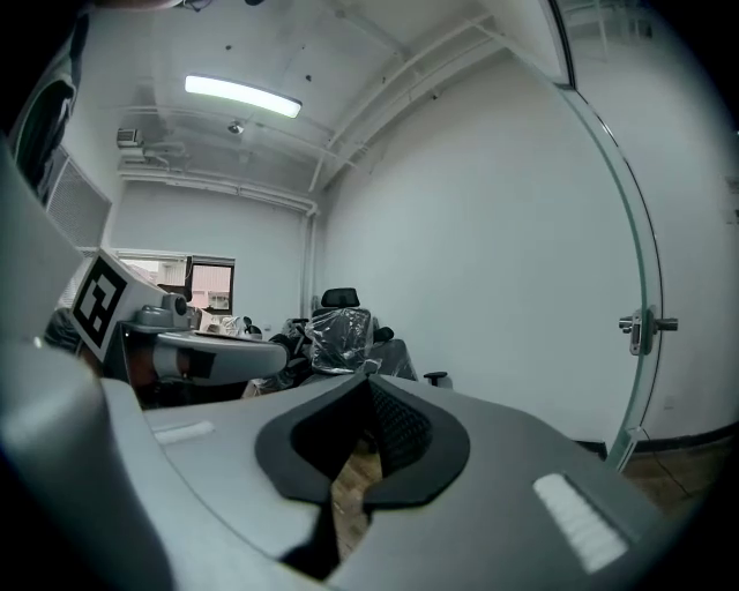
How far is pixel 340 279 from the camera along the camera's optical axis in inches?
99.38

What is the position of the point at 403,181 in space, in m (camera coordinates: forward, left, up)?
(1.707, -0.366, 1.194)

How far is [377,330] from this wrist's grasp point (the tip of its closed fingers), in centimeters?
151.3

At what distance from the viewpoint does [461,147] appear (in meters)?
1.20

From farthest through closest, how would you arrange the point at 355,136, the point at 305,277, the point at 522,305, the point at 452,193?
the point at 305,277 → the point at 355,136 → the point at 452,193 → the point at 522,305

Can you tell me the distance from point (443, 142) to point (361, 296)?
1893mm

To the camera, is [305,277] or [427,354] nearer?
[427,354]

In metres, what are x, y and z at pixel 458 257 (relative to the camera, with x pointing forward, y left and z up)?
(1.259, -0.692, 0.258)

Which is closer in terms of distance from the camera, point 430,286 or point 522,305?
point 522,305

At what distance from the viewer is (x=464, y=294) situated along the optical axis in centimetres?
121.5

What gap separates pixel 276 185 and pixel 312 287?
1811 mm

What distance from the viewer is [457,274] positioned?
126.3cm

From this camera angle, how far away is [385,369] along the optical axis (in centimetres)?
133.8

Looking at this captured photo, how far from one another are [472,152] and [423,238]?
2.918 ft

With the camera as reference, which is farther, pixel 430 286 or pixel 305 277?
pixel 305 277

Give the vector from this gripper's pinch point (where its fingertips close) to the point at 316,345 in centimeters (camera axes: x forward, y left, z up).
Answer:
(118.7, 40.5, -37.2)

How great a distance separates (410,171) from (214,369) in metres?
2.12

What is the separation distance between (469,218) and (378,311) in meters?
1.25

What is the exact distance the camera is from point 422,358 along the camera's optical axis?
4.729 feet

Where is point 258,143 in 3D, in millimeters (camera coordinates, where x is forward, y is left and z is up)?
(1925, 1719, 2270)

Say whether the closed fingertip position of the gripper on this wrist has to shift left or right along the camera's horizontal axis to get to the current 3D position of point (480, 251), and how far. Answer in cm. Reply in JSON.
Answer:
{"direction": "right", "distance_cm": 81.6}

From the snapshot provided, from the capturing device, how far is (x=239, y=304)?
2.21 meters

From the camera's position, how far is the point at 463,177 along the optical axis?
47.73 inches

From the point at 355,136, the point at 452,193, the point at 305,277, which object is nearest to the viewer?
the point at 452,193

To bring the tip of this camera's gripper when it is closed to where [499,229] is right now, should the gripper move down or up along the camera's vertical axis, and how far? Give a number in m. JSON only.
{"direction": "up", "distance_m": 0.489}

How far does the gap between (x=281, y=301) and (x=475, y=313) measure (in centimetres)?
257.6

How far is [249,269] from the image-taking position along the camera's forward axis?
233.2 cm
